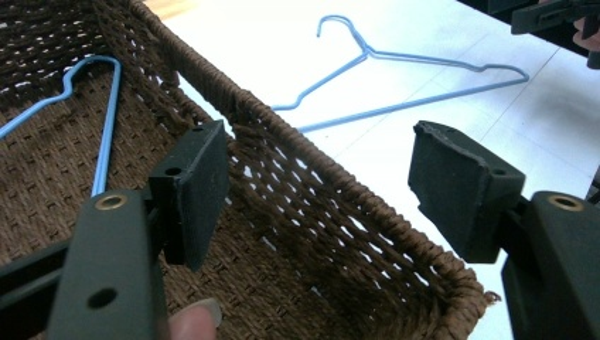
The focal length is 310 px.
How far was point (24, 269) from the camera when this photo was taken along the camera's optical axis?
6.3cm

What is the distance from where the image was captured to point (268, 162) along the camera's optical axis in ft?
0.602

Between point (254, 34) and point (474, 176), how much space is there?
1.259ft

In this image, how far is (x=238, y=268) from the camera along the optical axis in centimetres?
22.1

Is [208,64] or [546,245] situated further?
[208,64]

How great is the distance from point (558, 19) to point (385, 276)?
1.028ft

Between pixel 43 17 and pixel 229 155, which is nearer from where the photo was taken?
pixel 229 155

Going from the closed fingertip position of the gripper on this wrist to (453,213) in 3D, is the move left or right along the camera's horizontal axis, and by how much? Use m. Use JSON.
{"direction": "right", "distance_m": 0.041}

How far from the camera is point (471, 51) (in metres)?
0.441

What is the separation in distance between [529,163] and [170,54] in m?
0.360

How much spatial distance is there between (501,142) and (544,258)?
0.331 m

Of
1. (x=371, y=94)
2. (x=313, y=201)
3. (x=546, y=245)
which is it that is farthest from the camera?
(x=371, y=94)

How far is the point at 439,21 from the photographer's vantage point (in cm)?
48.3

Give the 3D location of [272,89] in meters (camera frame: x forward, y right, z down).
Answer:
(0.345, -0.031, -0.090)

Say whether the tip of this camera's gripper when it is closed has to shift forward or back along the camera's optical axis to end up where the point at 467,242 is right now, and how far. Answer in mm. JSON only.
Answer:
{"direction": "back", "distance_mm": 22}

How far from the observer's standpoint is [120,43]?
0.273 m

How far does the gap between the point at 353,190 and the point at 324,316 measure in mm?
116

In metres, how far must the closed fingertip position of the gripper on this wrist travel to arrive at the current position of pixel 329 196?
0.051

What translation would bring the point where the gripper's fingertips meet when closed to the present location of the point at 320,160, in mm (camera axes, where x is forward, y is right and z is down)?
(38, 5, 0)

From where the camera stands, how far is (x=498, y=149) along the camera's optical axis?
0.332m

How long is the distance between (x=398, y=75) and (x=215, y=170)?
347 mm

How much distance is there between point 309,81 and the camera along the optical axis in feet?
1.184

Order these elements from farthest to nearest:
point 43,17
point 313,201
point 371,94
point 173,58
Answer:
point 371,94
point 43,17
point 173,58
point 313,201

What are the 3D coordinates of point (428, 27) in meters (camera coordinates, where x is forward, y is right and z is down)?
(0.469, 0.197, -0.219)

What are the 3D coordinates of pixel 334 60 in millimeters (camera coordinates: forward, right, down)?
(391, 44, -140)

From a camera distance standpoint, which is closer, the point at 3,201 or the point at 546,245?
the point at 546,245

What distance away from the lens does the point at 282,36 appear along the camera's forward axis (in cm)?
40.8
